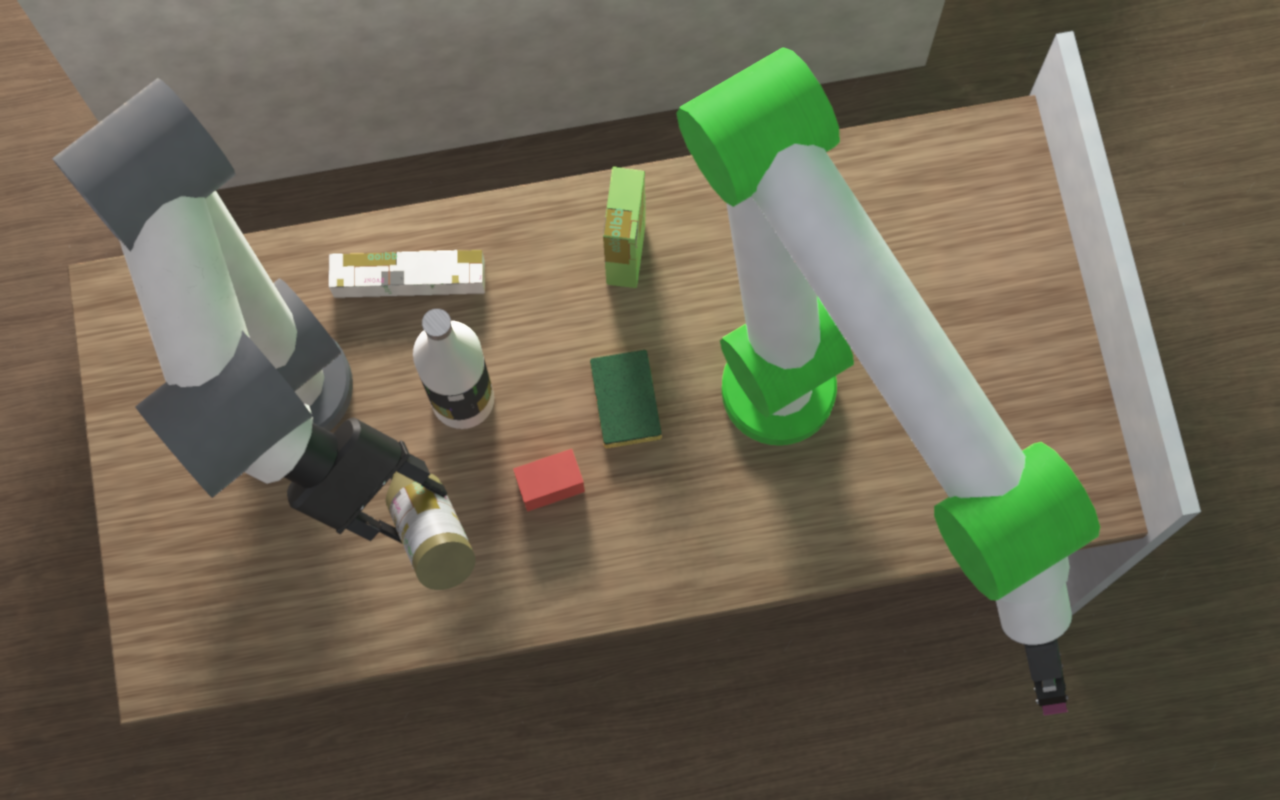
the bottle seen at x=453, y=371 distance from viewpoint: 2.20 m
camera-to-pixel x=981, y=48 distance: 3.22 m
the box seen at x=407, y=273 depth estimate: 2.41 m
which nearer pixel x=1059, y=447 or pixel x=700, y=42: Pixel x=1059, y=447
d_depth(pixel x=454, y=277, pixel x=1057, y=477): 0.59 m
lens-to-block seen at x=549, y=480 distance: 2.33 m
dist the box seen at x=407, y=273 to the block seen at x=549, y=480: 0.31 m
viewer distance to pixel x=971, y=185: 2.48 m
